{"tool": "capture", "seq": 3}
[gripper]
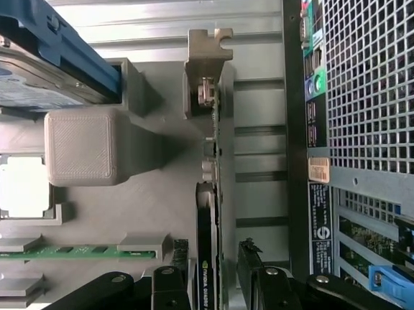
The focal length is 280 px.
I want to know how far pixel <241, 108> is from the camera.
approx. 24.7 cm
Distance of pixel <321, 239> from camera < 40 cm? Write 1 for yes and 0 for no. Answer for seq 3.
1
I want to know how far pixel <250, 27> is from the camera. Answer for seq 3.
approx. 24.6 cm
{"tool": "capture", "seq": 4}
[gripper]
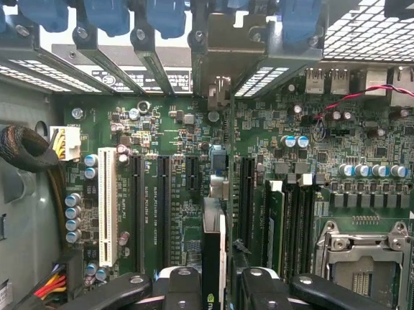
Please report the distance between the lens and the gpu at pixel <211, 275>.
approx. 13.8 cm
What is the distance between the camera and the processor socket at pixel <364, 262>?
approx. 21.9 cm
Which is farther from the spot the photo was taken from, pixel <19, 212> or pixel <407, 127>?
pixel <407, 127>
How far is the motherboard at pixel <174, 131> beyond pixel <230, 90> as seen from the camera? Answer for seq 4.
approx. 5.0 cm
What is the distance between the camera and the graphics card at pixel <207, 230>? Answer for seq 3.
approx. 16.6 cm
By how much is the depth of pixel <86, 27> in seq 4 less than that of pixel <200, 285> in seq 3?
7.2 cm
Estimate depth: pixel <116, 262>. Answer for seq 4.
approx. 21.3 cm
